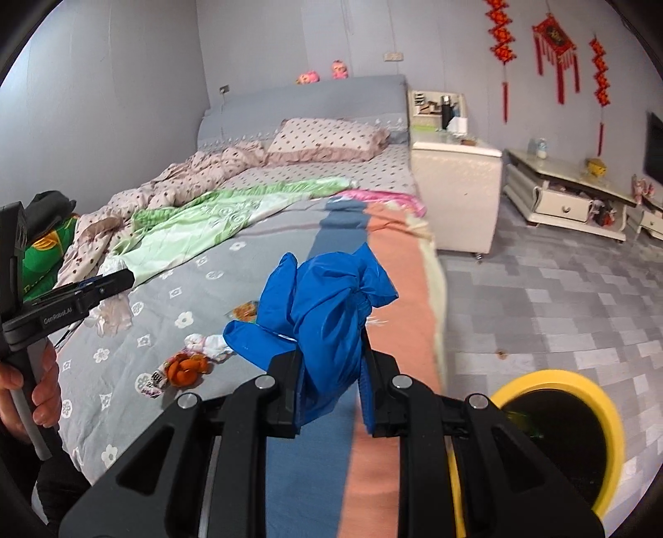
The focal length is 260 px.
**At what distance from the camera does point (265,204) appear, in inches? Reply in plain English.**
The scene depth at point (265,204) is 33.9 inches.

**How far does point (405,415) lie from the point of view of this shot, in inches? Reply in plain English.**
Point (405,415) lies at roughly 2.6 inches from the camera.

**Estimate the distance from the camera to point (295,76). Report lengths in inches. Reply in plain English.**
The range from the camera to point (295,76) is 73.6 inches.

